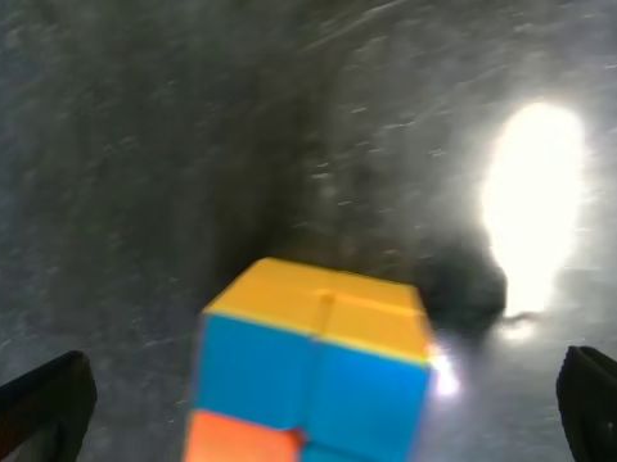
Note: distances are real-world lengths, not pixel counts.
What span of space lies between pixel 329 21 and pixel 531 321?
11.1 cm

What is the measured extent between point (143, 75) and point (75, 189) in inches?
1.86

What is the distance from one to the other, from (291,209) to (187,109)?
0.047 metres

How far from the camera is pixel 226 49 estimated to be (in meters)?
0.132

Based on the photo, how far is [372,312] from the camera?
0.109 m

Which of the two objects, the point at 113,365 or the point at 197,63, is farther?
the point at 113,365

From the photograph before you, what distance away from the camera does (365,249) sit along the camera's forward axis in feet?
0.447

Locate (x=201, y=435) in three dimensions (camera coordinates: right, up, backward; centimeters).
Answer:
(-2.6, -4.9, -9.9)

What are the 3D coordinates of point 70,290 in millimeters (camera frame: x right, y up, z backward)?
(-89, -22, -153)

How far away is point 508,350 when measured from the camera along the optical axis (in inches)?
5.32

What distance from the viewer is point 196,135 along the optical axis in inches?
5.41

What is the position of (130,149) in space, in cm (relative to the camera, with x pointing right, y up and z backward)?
(-6.1, 2.8, -14.1)

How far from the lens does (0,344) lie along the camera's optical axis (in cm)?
16.1

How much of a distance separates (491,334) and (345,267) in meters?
0.051

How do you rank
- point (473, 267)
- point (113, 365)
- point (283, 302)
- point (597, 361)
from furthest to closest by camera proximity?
point (113, 365) > point (473, 267) > point (283, 302) > point (597, 361)

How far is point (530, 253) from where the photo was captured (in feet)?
0.426

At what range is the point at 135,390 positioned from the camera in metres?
0.156

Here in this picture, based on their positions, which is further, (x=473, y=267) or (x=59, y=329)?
(x=59, y=329)

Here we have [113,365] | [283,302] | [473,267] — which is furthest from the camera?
[113,365]

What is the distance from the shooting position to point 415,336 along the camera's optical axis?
10.1 centimetres

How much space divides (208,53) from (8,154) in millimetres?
83

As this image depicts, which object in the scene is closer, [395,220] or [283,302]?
[283,302]

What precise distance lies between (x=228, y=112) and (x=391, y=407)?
98mm
